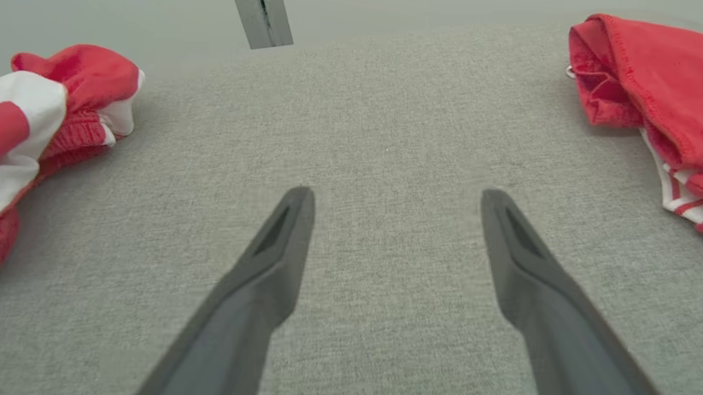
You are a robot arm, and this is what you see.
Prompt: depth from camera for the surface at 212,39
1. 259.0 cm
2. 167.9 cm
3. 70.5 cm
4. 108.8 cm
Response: 3. 70.5 cm

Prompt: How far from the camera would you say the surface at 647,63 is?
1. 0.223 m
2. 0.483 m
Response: 1. 0.223 m

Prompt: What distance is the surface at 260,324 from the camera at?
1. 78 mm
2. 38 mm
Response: 1. 78 mm

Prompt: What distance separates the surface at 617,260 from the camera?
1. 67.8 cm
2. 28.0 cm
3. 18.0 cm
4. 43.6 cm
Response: 3. 18.0 cm

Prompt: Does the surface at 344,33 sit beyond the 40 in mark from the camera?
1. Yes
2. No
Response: 2. No

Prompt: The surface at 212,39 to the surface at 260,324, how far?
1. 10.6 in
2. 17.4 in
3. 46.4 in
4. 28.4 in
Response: 4. 28.4 in

